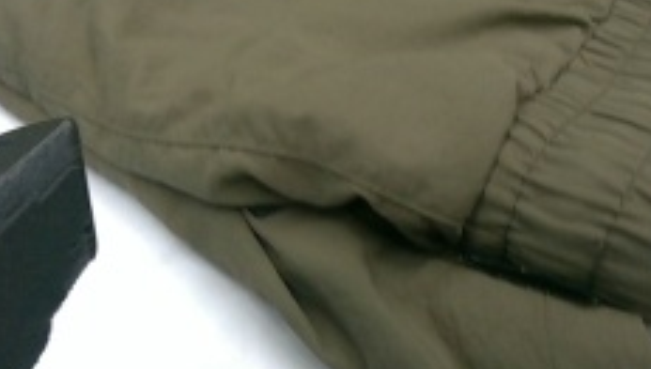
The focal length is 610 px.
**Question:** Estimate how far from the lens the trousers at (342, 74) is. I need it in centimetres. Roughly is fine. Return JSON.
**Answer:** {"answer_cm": 15}

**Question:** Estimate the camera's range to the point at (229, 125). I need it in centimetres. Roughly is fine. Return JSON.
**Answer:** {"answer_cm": 15}

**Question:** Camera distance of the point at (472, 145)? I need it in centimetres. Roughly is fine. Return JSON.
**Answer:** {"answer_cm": 13}

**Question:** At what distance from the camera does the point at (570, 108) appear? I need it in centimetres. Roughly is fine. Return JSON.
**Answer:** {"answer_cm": 15}

